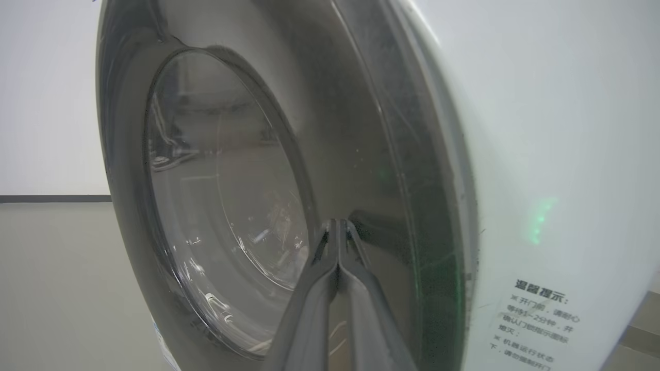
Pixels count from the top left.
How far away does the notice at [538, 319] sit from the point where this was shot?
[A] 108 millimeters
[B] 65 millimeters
A
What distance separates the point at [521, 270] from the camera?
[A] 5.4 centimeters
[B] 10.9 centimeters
B
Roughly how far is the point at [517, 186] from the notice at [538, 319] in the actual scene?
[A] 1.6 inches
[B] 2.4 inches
B
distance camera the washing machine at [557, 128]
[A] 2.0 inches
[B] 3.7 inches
B
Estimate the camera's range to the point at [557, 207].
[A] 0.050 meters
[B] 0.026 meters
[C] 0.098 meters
C
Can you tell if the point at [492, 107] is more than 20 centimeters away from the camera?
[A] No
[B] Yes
A
